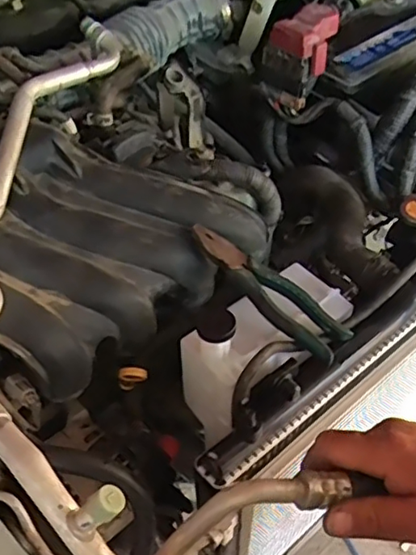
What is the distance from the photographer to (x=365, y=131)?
762 mm

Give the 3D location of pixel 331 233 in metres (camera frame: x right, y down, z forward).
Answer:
(0.150, -0.051, 0.711)

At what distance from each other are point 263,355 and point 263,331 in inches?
1.76

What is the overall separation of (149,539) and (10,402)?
186mm

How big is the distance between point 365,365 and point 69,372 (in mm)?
310

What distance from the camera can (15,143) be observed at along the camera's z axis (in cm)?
58.7

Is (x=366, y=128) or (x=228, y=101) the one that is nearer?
(x=366, y=128)

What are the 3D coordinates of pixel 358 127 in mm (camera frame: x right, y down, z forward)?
(193, -190, 768)

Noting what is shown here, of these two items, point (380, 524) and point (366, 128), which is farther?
point (366, 128)

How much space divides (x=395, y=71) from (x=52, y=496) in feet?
2.454

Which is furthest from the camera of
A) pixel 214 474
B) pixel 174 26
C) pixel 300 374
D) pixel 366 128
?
pixel 174 26

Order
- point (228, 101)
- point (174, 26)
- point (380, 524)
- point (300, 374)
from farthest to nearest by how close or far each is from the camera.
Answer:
1. point (228, 101)
2. point (174, 26)
3. point (300, 374)
4. point (380, 524)

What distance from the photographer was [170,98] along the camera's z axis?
740 millimetres

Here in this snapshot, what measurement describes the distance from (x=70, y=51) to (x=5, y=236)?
30.6 centimetres

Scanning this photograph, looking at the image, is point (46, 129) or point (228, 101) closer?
point (46, 129)

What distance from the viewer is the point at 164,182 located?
2.140 ft

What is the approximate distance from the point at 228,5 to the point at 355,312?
0.510 meters

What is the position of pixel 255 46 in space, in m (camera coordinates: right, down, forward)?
(0.071, -0.330, 0.895)

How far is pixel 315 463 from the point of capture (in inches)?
15.27

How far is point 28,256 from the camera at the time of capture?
0.571 metres

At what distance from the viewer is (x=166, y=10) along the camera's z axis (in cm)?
85.2

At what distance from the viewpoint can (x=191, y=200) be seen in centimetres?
65.4

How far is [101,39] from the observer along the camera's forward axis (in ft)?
2.307
